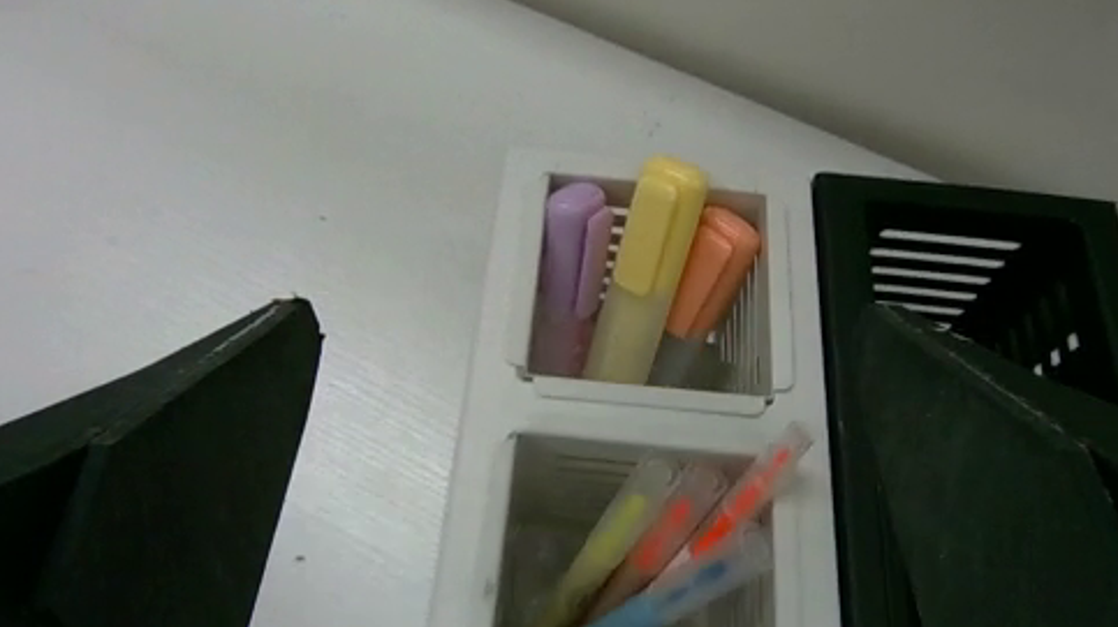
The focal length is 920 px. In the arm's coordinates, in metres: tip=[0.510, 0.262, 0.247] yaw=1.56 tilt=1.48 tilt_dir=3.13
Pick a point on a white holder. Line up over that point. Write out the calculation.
White holder: at (468, 549)
Spot straight below the gripper: (554, 571)
Offset right in the picture ≈ -0.024 m
Offset up in the picture ≈ -0.006 m (as if seen from straight overhead; perspective puts the point's pixel above the landing spot)
Picture right, in the arm's axes = (cos(yaw), sin(yaw)) = (cos(1.56), sin(1.56)) = (0.011, 1.000)
Picture up, in the arm's axes = (-sin(yaw), cos(yaw)) = (-1.000, 0.011)
Move = offset right × picture right + offset up × picture up = -0.024 × (0.011, 1.000) + (-0.006) × (-1.000, 0.011) = (0.006, -0.024) m
Target = tip + move = (0.510, 0.262) + (0.006, -0.024) = (0.516, 0.238) m
Length of the move = √(0.006² + (-0.024)²) = 0.025 m
Lined up before the move (within 0.02 m)? 0.025 ≥ 0.02, so no
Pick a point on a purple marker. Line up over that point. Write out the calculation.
Purple marker: at (570, 276)
Spot straight below the gripper: (554, 571)
Offset right in the picture ≈ 0.002 m
Offset up in the picture ≈ 0.084 m
Picture right, in the arm's axes = (cos(yaw), sin(yaw)) = (cos(1.56), sin(1.56)) = (0.011, 1.000)
Picture up, in the arm's axes = (-sin(yaw), cos(yaw)) = (-1.000, 0.011)
Move = offset right × picture right + offset up × picture up = 0.002 × (0.011, 1.000) + 0.084 × (-1.000, 0.011) = (-0.084, 0.003) m
Target = tip + move = (0.510, 0.262) + (-0.084, 0.003) = (0.426, 0.265) m
Length of the move = √((-0.084)² + 0.003²) = 0.084 m
Lined up before the move (within 0.02 m)? 0.084 ≥ 0.02, so no
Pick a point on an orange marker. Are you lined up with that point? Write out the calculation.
Orange marker: at (709, 271)
Spot straight below the gripper: (554, 571)
Offset right in the picture ≈ 0.048 m
Offset up in the picture ≈ 0.088 m
Picture right, in the arm's axes = (cos(yaw), sin(yaw)) = (cos(1.56), sin(1.56)) = (0.011, 1.000)
Picture up, in the arm's axes = (-sin(yaw), cos(yaw)) = (-1.000, 0.011)
Move = offset right × picture right + offset up × picture up = 0.048 × (0.011, 1.000) + 0.088 × (-1.000, 0.011) = (-0.087, 0.049) m
Target = tip + move = (0.510, 0.262) + (-0.087, 0.049) = (0.423, 0.311) m
Length of the move = √((-0.087)² + 0.049²) = 0.100 m
Lined up (within 0.02 m)? 0.100 ≥ 0.02, so no
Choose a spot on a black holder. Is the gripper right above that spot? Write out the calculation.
Black holder: at (1005, 281)
Spot straight below the gripper: (554, 571)
Offset right in the picture ≈ 0.166 m
Offset up in the picture ≈ 0.104 m
Picture right, in the arm's axes = (cos(yaw), sin(yaw)) = (cos(1.56), sin(1.56)) = (0.011, 1.000)
Picture up, in the arm's axes = (-sin(yaw), cos(yaw)) = (-1.000, 0.011)
Move = offset right × picture right + offset up × picture up = 0.166 × (0.011, 1.000) + 0.104 × (-1.000, 0.011) = (-0.102, 0.167) m
Target = tip + move = (0.510, 0.262) + (-0.102, 0.167) = (0.408, 0.429) m
Length of the move = √((-0.102)² + 0.167²) = 0.196 m
Lined up (within 0.02 m)? 0.196 ≥ 0.02, so no
